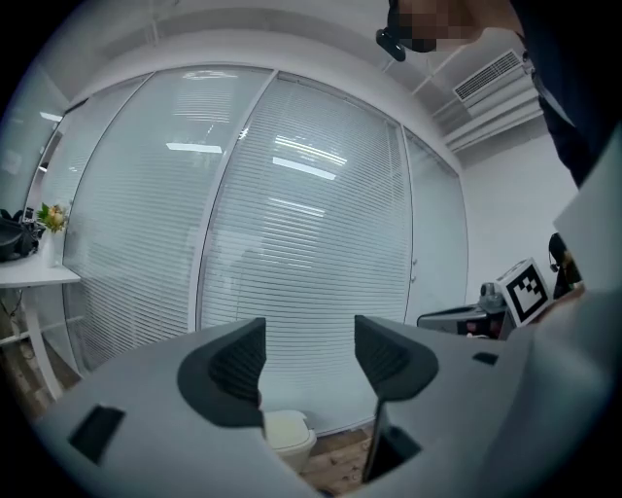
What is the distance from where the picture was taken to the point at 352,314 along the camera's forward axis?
60.7 cm

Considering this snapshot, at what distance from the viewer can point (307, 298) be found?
1.826 ft

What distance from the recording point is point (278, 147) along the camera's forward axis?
54.3cm

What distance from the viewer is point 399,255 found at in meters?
0.701

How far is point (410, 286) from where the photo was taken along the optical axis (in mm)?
722

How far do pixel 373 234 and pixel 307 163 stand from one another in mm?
436

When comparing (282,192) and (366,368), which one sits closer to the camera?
(366,368)

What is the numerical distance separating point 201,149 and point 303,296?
0.726 meters

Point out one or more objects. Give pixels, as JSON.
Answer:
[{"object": "bin", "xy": [290, 434]}]

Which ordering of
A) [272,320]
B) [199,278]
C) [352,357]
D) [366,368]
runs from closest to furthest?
1. [366,368]
2. [199,278]
3. [272,320]
4. [352,357]

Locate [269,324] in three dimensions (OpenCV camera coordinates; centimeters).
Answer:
(-15.7, 28.8, 50.9)

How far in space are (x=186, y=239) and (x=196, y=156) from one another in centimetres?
33.8

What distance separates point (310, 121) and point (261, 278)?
30.08 inches

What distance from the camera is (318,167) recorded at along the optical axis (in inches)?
23.28

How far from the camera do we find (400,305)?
69.7cm

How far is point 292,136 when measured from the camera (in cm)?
56.2

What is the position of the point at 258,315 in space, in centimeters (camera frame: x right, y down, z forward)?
(-19.7, 25.0, 50.0)

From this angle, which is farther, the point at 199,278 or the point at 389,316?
the point at 389,316
